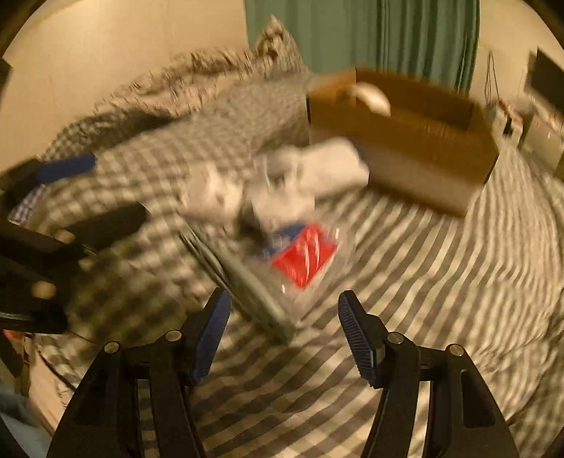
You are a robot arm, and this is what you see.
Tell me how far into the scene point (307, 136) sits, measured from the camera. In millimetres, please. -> Looks like 335 mm.
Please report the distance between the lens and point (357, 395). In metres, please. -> I'd say 0.102 m.
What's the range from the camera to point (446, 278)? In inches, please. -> It's about 6.5 in away.
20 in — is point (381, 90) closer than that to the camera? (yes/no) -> yes
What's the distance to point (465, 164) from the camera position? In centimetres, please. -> Close to 15.7 cm.
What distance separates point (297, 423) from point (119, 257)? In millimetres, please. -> Close to 164 mm.
